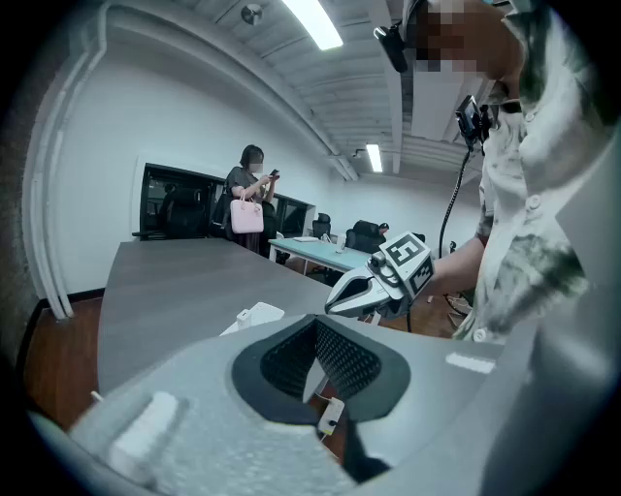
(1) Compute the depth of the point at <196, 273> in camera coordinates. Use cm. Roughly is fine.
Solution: The depth of the point at <196, 273> is 49 centimeters.
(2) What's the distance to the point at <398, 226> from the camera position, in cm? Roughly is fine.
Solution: The point at <398, 226> is at a depth of 357 centimeters.
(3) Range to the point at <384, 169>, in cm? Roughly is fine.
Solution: Relative to the camera, the point at <384, 169> sits at a depth of 361 centimeters.
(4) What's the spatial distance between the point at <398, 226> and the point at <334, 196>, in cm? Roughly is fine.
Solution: The point at <398, 226> and the point at <334, 196> sit about 209 centimeters from each other.
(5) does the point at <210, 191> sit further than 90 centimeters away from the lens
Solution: yes
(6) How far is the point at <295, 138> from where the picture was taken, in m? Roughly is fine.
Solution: The camera is separated from the point at <295, 138> by 2.46 meters.
